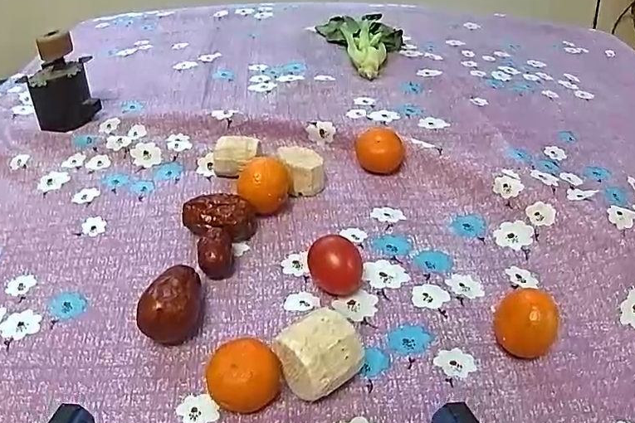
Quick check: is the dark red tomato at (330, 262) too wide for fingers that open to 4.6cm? nope
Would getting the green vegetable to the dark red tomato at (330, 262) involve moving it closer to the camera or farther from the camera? closer
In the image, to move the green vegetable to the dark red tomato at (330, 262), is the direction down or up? down
